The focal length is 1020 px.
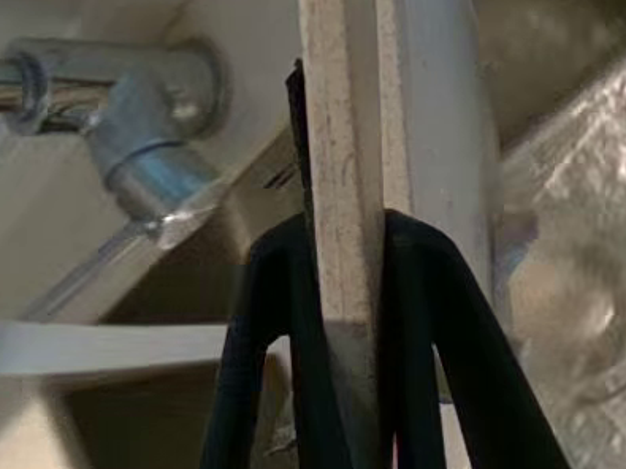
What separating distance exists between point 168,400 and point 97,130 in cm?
31.4

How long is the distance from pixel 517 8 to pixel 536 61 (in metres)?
0.064

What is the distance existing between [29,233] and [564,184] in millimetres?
369

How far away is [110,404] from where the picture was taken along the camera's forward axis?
0.741m

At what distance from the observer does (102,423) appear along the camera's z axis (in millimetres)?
729

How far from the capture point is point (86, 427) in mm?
720

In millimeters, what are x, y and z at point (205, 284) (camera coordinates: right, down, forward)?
(-73, 33, 664)

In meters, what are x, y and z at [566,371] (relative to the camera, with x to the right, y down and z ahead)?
(0.160, 0.088, 0.659)

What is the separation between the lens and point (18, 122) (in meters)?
0.504

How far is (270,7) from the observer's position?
54.9cm

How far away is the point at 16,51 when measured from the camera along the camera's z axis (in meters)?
0.496

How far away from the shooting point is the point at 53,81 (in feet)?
1.627

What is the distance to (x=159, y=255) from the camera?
633 mm

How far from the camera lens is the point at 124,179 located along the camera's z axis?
0.513 metres

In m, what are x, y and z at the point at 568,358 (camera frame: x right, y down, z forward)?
(0.160, 0.080, 0.656)
